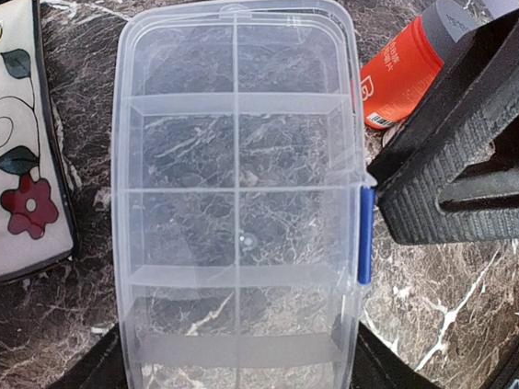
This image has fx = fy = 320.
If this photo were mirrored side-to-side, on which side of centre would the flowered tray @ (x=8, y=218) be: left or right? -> right
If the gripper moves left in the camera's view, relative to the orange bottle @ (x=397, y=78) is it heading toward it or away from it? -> away from it
